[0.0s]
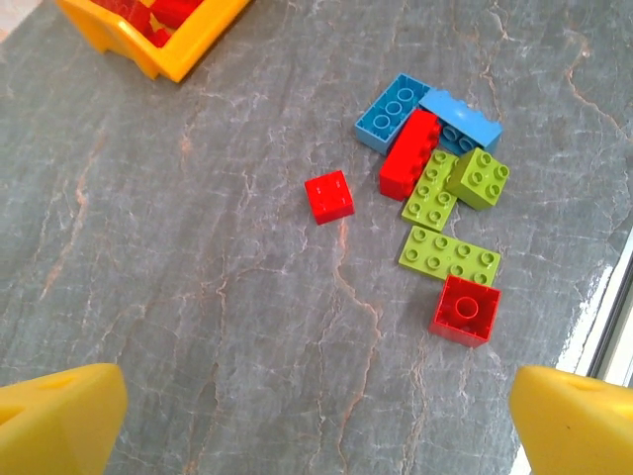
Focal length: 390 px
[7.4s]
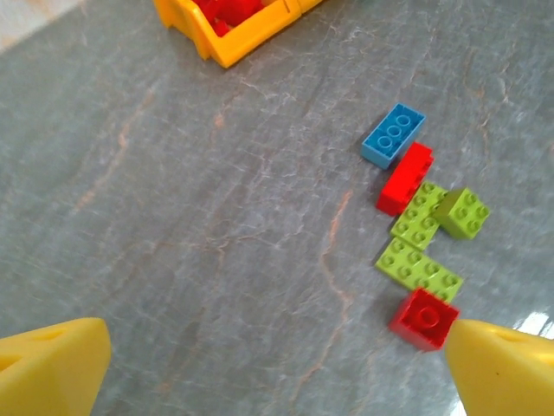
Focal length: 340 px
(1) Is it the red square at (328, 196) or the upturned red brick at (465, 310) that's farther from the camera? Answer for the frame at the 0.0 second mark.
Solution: the red square
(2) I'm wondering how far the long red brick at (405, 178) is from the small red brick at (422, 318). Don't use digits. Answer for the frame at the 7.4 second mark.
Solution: twelve centimetres
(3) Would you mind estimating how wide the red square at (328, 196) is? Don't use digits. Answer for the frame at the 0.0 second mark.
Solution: three centimetres
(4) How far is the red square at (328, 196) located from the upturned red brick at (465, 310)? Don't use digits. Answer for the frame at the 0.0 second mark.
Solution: thirteen centimetres
